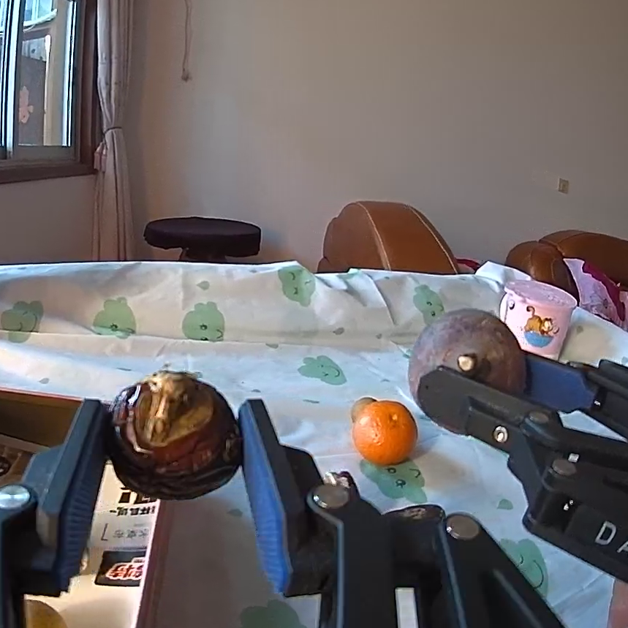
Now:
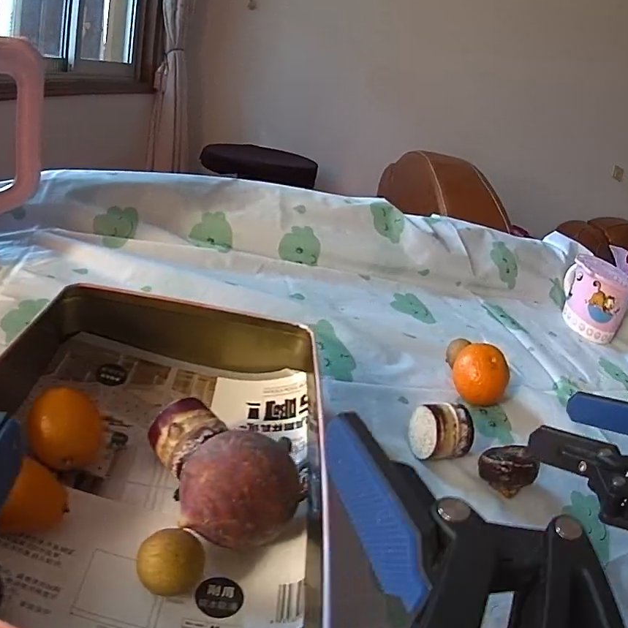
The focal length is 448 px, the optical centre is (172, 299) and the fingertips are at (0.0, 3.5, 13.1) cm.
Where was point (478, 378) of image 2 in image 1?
[377, 439]
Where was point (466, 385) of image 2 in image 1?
[366, 447]
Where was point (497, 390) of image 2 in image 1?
[403, 447]
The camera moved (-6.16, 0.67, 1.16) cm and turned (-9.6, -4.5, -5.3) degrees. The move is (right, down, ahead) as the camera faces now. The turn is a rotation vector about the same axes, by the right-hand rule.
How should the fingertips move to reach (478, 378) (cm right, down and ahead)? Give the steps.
Match in image 1: (377, 439)
Lens distortion: too large to triangulate
Estimated depth ≈ 25.0 cm
Right of the camera ≈ 20.9 cm
Down from the camera ≈ 5.4 cm
Offset = (right, down, depth) - fingertips = (20.9, 5.4, 25.0) - (0.0, 3.5, 13.1) = (20.9, 1.9, 11.9) cm
Between the fingers? no
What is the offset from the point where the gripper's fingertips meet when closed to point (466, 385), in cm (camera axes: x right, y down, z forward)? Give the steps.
Match in image 1: (366, 447)
Lens distortion: too large to triangulate
Estimated depth ≈ 25.6 cm
Right of the camera ≈ 20.3 cm
Down from the camera ≈ 5.9 cm
Offset = (right, down, depth) - fingertips = (20.3, 5.9, 25.6) - (0.0, 3.5, 13.1) = (20.3, 2.4, 12.5) cm
Between the fingers? no
